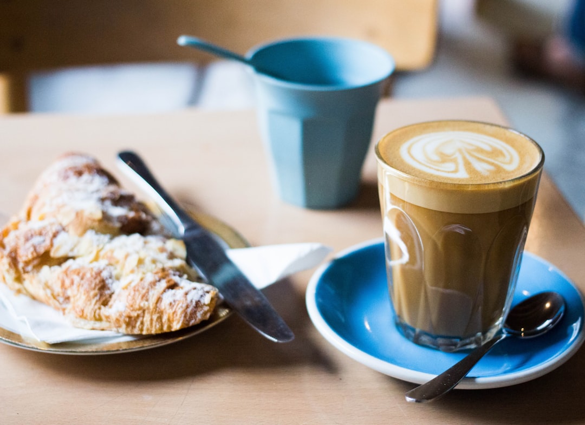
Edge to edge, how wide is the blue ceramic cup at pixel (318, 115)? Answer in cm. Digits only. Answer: 7
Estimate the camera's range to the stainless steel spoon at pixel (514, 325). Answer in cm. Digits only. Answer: 45
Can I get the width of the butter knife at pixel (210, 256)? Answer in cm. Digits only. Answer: 2
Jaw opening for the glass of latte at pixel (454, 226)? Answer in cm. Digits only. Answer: 7
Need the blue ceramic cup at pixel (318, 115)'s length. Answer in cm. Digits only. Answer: 11
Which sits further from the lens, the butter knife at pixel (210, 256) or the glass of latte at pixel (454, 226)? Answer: butter knife
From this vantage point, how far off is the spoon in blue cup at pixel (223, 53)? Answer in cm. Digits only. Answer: 55
